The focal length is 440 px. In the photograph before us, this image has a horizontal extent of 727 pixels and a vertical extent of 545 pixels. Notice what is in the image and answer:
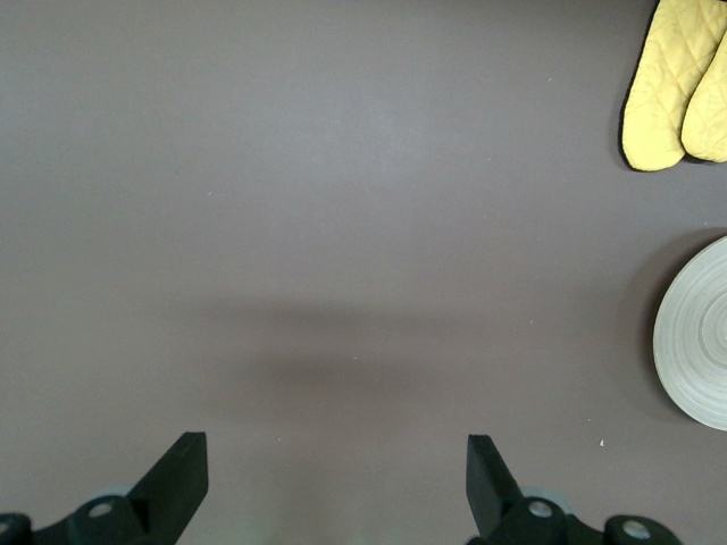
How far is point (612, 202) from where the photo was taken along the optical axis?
1.978 ft

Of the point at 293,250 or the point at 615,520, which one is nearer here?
the point at 615,520

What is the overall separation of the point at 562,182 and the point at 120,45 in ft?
1.955

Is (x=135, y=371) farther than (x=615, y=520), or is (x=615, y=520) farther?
(x=135, y=371)

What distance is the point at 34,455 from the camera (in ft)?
2.059

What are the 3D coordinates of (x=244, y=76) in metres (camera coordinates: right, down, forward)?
(-0.155, -0.254, 0.555)

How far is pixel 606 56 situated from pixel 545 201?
20.0cm

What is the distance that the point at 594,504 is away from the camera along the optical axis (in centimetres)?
68.1

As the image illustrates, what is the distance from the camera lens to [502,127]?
580 mm

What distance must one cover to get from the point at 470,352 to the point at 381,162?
29.4 centimetres

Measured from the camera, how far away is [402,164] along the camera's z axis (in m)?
0.581

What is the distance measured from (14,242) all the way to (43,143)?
137 millimetres

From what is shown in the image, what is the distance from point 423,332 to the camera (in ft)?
2.039

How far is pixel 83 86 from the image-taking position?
21.60 inches

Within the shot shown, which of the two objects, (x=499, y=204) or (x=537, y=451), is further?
(x=537, y=451)

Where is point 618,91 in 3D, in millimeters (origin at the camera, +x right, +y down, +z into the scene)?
(333, -247, 578)

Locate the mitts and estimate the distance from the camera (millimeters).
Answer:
[669, 86], 573 millimeters

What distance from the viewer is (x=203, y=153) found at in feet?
1.864
